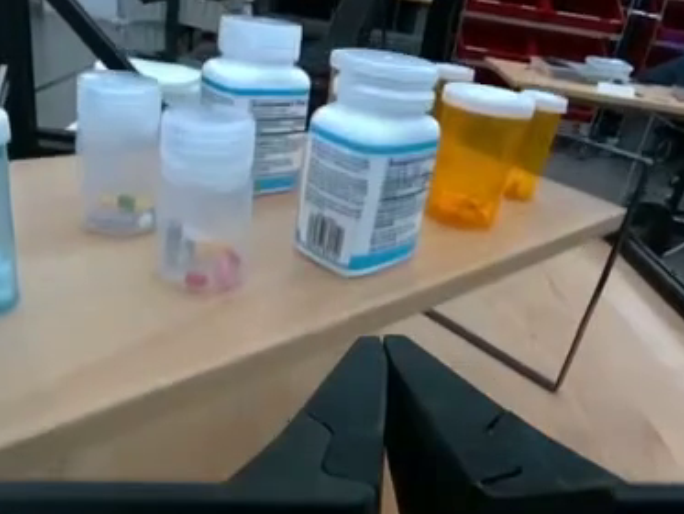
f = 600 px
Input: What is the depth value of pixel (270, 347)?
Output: 18.6 centimeters
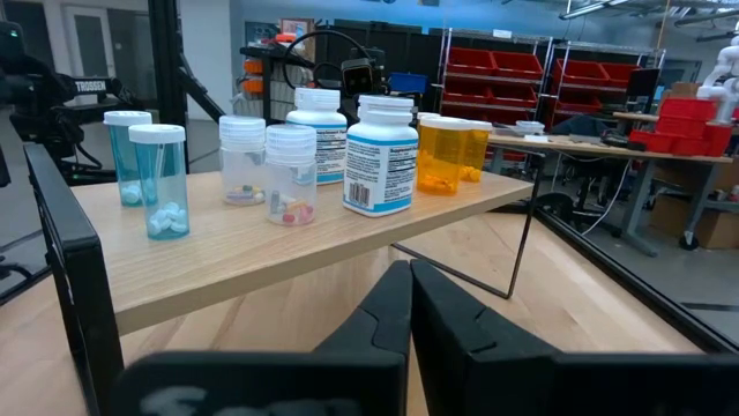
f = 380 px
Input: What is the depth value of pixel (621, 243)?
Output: 294.6 centimeters
